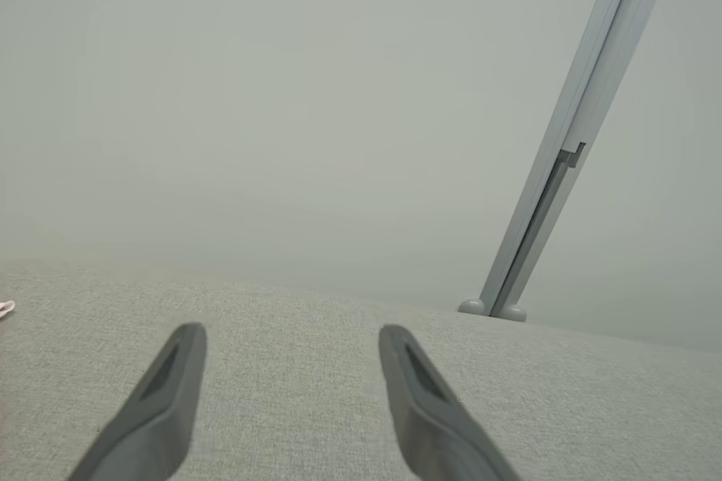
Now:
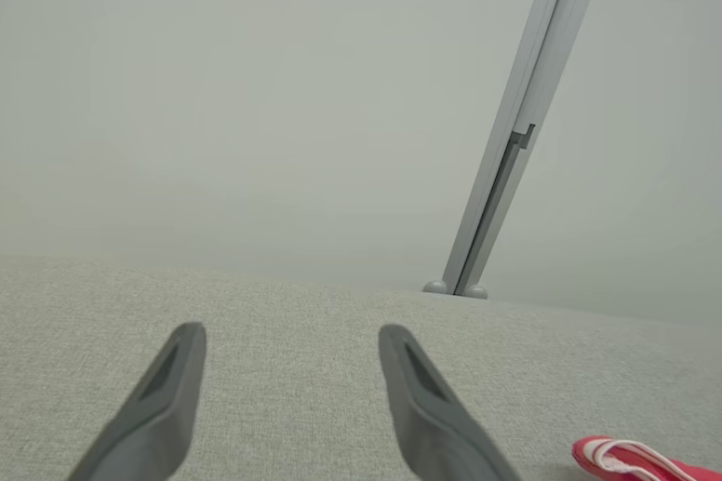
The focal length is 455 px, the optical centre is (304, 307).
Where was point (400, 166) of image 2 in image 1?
[442, 181]
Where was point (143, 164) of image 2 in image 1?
[182, 171]
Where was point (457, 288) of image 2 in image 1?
[494, 309]
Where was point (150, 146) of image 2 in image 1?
[190, 153]
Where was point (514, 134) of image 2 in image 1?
[563, 152]
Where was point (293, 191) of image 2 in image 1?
[331, 203]
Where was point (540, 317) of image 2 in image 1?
[593, 346]
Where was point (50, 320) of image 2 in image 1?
[92, 331]
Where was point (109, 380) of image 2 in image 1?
hidden
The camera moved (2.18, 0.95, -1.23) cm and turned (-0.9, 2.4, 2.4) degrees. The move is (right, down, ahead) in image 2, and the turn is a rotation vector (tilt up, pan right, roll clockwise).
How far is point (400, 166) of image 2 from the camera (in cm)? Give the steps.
In image 1: (442, 181)
Lens distortion: small
Corrected for the turn = (442, 181) rotated by (0.9, -2.4, -2.4) degrees = (417, 170)
Disparity in x = 417 − 400 = 17 px
Pixels from centre = 417 − 304 = 113 px
Depth = (focal length × move right − pixels from centre × move ahead) / disparity = (455 × 2.18 − 113 × (-1.23)) / 17 = (991.9 − (-138.99)) / 17 = 1130.89 / 17 = 66.5 cm
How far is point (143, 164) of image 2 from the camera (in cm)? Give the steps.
In image 1: (182, 171)
Lens distortion: small
Corrected for the turn = (182, 171) rotated by (0.9, -2.4, -2.4) degrees = (155, 167)
Disparity in x = 155 − 143 = 12 px
Pixels from centre = 155 − 304 = -149 px
Depth = (focal length × move right − pixels from centre × move ahead) / disparity = (455 × 2.18 − (-149) × (-1.23)) / 12 = (991.9 − 183.27) / 12 = 808.63 / 12 = 67.4 cm
